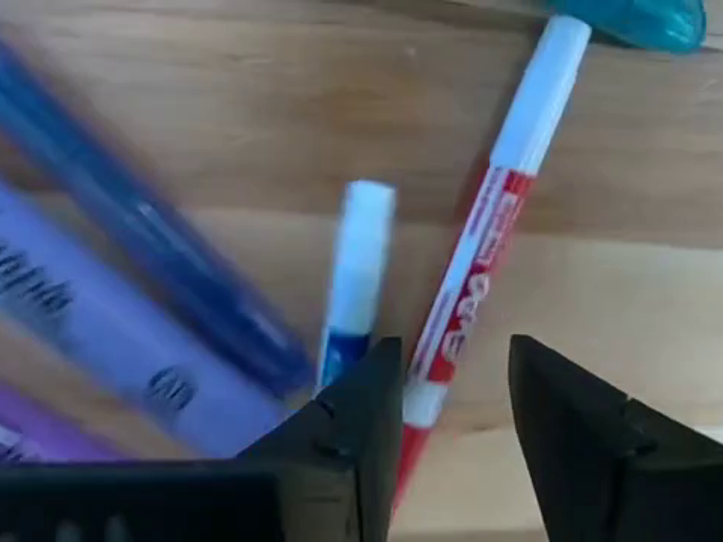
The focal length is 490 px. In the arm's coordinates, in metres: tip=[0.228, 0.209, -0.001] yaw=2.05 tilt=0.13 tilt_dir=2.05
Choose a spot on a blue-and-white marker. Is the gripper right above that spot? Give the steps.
Blue-and-white marker: at (356, 279)
Where the gripper would land: (457, 344)
Offset right in the picture ≈ -0.023 m
Offset up in the picture ≈ 0.017 m
Picture right, in the arm's axes = (cos(yaw), sin(yaw)) = (cos(2.05), sin(2.05)) = (-0.461, 0.887)
Picture up, in the arm's axes = (-sin(yaw), cos(yaw)) = (-0.887, -0.461)
Move = offset right × picture right + offset up × picture up = -0.023 × (-0.461, 0.887) + 0.017 × (-0.887, -0.461) = (-0.004, -0.028) m
New position = tip + move = (0.228, 0.209) + (-0.004, -0.028) = (0.224, 0.181) m
Length of the move = √((-0.004)² + (-0.028)²) = 0.028 m
Lined up (within 0.02 m)? 0.028 ≥ 0.02, so no
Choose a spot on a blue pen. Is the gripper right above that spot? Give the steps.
Blue pen: at (121, 211)
Where the gripper would land: (457, 344)
Offset right in the picture ≈ -0.067 m
Offset up in the picture ≈ 0.034 m
Picture right, in the arm's axes = (cos(yaw), sin(yaw)) = (cos(2.05), sin(2.05)) = (-0.461, 0.887)
Picture up, in the arm's axes = (-sin(yaw), cos(yaw)) = (-0.887, -0.461)
Move = offset right × picture right + offset up × picture up = -0.067 × (-0.461, 0.887) + 0.034 × (-0.887, -0.461) = (0.001, -0.075) m
New position = tip + move = (0.228, 0.209) + (0.001, -0.075) = (0.229, 0.134) m
Length of the move = √(0.001² + (-0.075)²) = 0.075 m
Lined up (within 0.02 m)? 0.075 ≥ 0.02, so no
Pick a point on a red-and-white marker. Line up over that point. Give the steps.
Red-and-white marker: at (488, 240)
Where the gripper would land: (457, 344)
Offset right in the picture ≈ 0.006 m
Offset up in the picture ≈ 0.025 m
Picture right, in the arm's axes = (cos(yaw), sin(yaw)) = (cos(2.05), sin(2.05)) = (-0.461, 0.887)
Picture up, in the arm's axes = (-sin(yaw), cos(yaw)) = (-0.887, -0.461)
Move = offset right × picture right + offset up × picture up = 0.006 × (-0.461, 0.887) + 0.025 × (-0.887, -0.461) = (-0.025, -0.006) m
New position = tip + move = (0.228, 0.209) + (-0.025, -0.006) = (0.203, 0.203) m
Length of the move = √((-0.025)² + (-0.006)²) = 0.026 m
Already lined up (within 0.02 m)? 0.026 ≥ 0.02, so no
